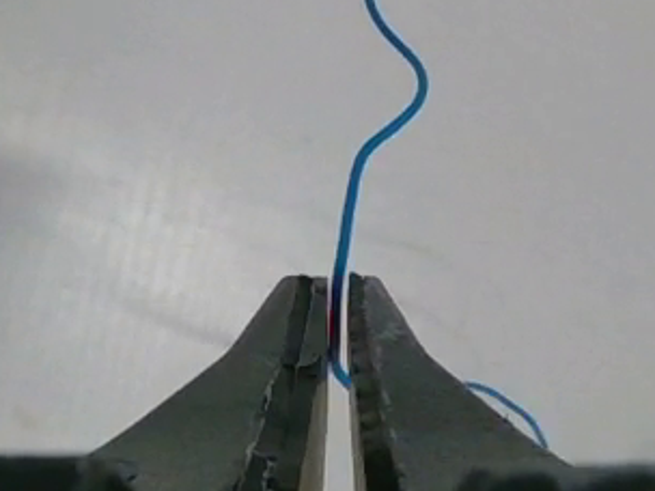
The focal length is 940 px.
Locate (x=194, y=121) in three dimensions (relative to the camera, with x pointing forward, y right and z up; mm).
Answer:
(256, -37, 34)

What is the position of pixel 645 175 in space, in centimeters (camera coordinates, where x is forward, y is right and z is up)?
(34.1, 11.6, 2.6)

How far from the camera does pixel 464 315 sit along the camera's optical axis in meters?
0.308

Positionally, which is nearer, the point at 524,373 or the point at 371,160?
the point at 371,160

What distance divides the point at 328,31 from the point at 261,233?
0.062 meters

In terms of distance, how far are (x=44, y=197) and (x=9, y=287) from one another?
0.080ft

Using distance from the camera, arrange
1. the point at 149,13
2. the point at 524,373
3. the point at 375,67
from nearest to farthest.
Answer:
the point at 149,13, the point at 375,67, the point at 524,373

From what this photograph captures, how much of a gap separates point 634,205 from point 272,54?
0.504ft

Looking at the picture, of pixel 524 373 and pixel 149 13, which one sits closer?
pixel 149 13

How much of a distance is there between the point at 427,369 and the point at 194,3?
17.6 cm

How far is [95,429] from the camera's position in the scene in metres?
0.255

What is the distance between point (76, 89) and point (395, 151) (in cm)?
9.8

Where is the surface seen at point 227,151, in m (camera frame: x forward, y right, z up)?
(0.262, -0.028, 0.027)

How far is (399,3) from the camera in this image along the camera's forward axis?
0.282 m

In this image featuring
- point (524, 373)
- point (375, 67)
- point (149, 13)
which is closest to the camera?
point (149, 13)

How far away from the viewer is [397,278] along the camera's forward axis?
0.965 ft

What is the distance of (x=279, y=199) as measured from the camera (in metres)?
0.271

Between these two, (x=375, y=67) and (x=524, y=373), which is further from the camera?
(x=524, y=373)

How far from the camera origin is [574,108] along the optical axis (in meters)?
0.320

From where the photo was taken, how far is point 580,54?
12.54 inches

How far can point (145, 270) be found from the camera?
255mm

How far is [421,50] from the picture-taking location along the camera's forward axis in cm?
28.8

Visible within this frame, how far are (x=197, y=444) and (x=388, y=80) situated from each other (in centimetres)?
21.4
